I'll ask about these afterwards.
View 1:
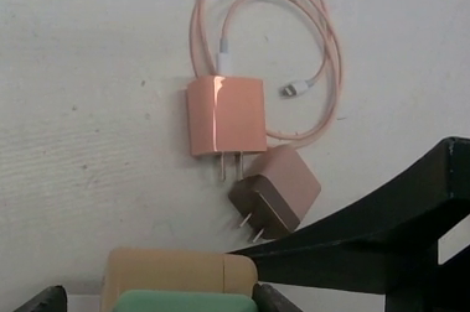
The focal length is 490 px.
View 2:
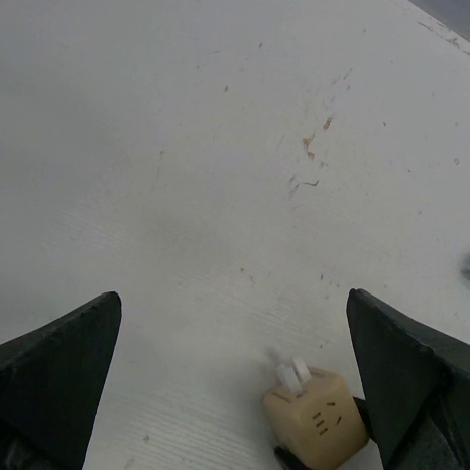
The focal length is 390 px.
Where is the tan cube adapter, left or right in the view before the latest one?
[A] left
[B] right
A
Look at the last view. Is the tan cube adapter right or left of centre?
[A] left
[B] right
B
